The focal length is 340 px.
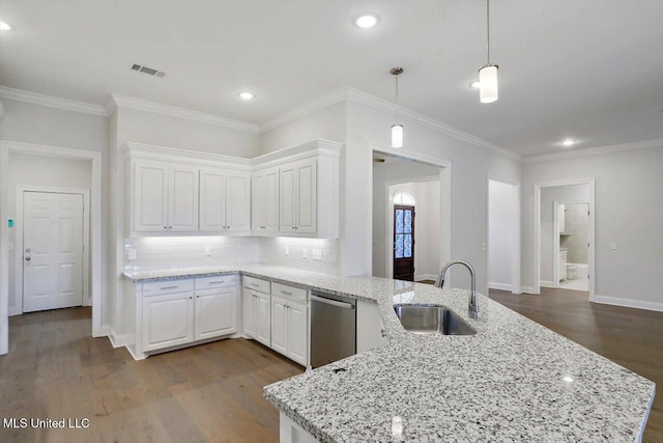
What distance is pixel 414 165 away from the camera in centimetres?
657

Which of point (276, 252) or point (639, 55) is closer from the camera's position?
point (639, 55)

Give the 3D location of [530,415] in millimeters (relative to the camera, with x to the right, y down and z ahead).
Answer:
(561, 545, 966)

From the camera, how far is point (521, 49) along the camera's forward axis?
2895 millimetres

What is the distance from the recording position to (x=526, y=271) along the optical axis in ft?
24.9

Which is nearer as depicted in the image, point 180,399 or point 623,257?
point 180,399

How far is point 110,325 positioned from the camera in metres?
4.38

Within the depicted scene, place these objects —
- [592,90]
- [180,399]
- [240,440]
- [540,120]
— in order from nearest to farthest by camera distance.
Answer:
1. [240,440]
2. [180,399]
3. [592,90]
4. [540,120]

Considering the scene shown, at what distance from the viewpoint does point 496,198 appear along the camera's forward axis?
26.9ft

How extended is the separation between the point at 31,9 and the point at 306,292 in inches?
119

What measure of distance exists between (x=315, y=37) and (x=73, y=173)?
5415 millimetres

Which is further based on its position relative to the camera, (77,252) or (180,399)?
(77,252)

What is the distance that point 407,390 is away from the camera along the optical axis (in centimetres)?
112

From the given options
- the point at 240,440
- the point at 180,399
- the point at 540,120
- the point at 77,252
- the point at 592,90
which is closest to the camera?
the point at 240,440

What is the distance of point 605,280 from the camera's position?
6562 mm

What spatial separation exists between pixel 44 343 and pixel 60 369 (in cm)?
108

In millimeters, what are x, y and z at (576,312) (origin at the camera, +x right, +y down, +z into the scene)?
(4198, 1562, 5879)

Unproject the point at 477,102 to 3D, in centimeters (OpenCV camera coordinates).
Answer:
(173, -142, 408)

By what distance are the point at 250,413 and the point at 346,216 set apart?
2.05 m

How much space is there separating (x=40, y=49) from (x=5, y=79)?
104cm

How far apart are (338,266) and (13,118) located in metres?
4.00

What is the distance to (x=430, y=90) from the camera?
375 centimetres

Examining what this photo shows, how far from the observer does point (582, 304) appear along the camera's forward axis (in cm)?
649
